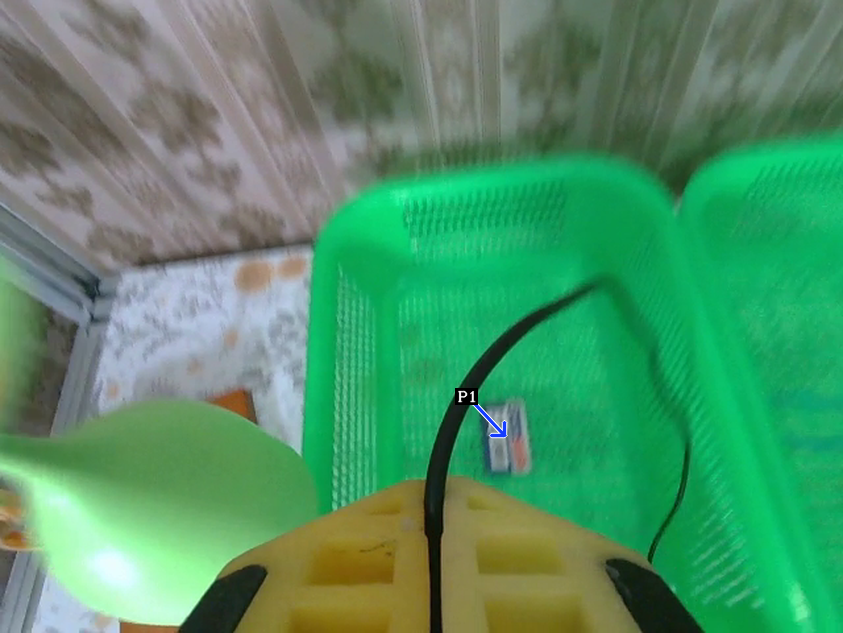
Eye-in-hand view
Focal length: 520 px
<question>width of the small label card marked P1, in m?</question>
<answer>0.036 m</answer>
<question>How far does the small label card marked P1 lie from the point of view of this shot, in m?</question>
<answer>0.400 m</answer>
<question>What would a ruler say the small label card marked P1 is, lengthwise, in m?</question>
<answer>0.056 m</answer>
